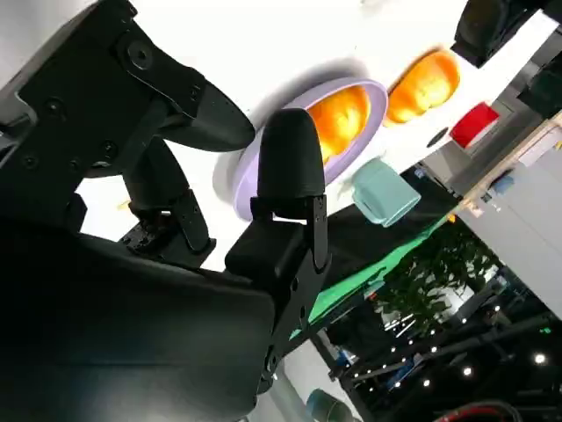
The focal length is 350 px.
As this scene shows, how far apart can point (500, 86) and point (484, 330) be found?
429.7cm

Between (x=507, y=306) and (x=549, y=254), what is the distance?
2225 mm

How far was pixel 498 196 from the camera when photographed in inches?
86.45

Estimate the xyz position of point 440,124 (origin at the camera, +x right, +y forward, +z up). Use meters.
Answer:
(0.302, 0.651, 0.172)

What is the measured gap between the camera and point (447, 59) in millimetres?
374

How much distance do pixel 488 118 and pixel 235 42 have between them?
2.234 ft

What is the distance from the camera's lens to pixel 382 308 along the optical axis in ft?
12.944

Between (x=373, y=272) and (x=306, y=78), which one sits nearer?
(x=306, y=78)

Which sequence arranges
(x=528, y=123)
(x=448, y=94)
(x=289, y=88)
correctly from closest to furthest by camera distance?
(x=289, y=88) < (x=448, y=94) < (x=528, y=123)

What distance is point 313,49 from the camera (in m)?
0.256

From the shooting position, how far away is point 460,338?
13.939 ft

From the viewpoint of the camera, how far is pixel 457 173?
78.23 inches

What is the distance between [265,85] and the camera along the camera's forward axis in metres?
0.254

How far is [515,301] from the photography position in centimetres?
393.3

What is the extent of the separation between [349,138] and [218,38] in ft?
0.479

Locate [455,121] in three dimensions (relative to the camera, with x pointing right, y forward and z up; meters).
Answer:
(0.358, 0.704, 0.191)

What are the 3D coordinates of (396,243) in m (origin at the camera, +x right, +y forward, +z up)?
(0.369, 1.104, -0.092)

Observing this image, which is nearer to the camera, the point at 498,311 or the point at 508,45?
the point at 508,45

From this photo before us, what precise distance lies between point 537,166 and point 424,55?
199.4 cm

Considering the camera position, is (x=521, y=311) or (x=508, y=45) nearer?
(x=508, y=45)

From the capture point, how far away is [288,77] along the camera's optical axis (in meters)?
0.263

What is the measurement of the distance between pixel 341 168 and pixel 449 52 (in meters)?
0.177

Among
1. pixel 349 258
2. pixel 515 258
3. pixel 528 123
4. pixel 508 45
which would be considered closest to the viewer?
pixel 508 45
